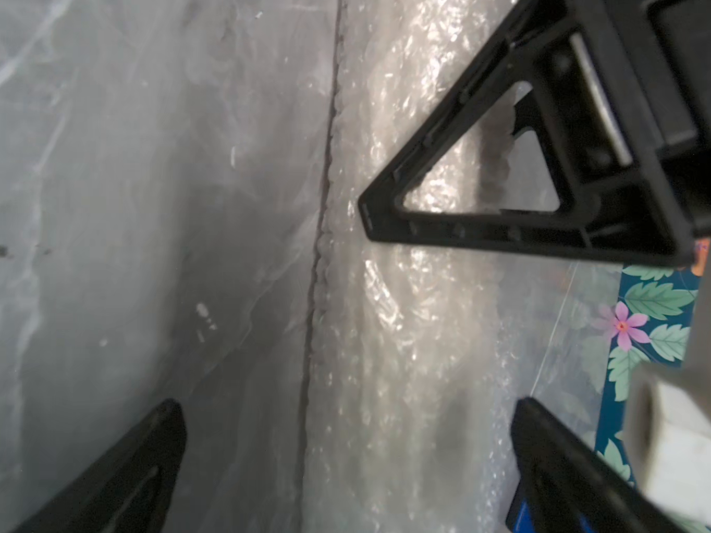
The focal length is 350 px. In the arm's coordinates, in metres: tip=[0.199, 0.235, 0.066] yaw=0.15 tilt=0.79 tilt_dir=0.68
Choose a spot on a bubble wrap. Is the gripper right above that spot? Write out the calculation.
Bubble wrap: at (443, 331)
Spot straight below the gripper: (249, 345)
Gap right in the image ≈ 0.046 m
Gap up in the image ≈ 0.011 m
Image right, in the arm's axes = (cos(yaw), sin(yaw)) = (cos(0.15), sin(0.15)) = (0.989, 0.149)
Image up, in the arm's axes = (-sin(yaw), cos(yaw)) = (-0.149, 0.989)
Move = gap right * image right + gap up * image up = 0.046 * (0.989, 0.149) + 0.011 * (-0.149, 0.989) = (0.044, 0.018) m
Goal = tip + move = (0.199, 0.235) + (0.044, 0.018) = (0.243, 0.253) m
Length of the move = sqrt(0.044^2 + 0.018^2) = 0.048 m
Lined up (within 0.02 m)? 0.048 >= 0.02, so no
